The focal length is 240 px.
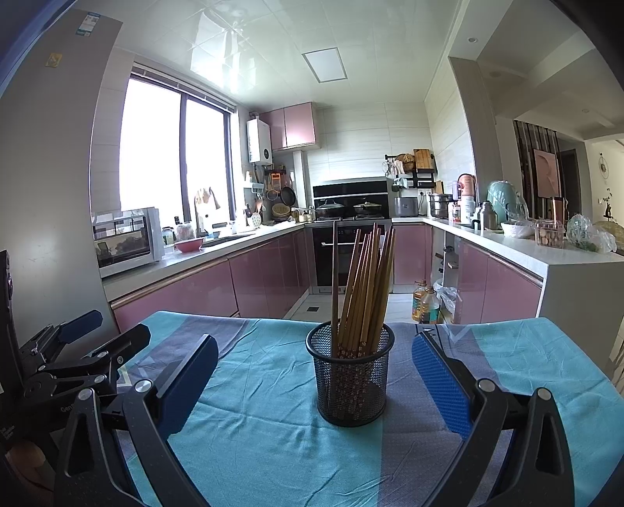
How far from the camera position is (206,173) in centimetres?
197.7

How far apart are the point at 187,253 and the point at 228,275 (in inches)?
10.18

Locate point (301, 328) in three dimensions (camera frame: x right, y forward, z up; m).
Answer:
(-0.023, 0.432, -0.108)

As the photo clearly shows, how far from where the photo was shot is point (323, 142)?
2727 millimetres

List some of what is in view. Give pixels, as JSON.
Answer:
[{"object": "black mesh cup", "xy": [350, 374]}]

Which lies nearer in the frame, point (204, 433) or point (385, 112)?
point (204, 433)

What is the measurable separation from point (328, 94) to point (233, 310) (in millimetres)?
2481

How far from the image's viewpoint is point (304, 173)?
9.345ft

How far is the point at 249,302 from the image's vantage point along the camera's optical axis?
143.7 cm

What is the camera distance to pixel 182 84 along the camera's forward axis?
1.340 meters

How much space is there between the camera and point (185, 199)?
171.2 centimetres

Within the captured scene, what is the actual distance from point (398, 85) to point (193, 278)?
8.765ft

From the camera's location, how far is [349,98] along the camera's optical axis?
2.286 m

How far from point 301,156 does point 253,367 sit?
2.902 m

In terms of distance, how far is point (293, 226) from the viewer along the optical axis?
219.4cm

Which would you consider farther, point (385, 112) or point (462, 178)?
point (385, 112)

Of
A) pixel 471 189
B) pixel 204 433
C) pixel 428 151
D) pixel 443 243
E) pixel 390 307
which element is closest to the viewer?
pixel 204 433

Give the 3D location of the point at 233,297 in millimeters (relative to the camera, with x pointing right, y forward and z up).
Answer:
(-444, 1262, -150)
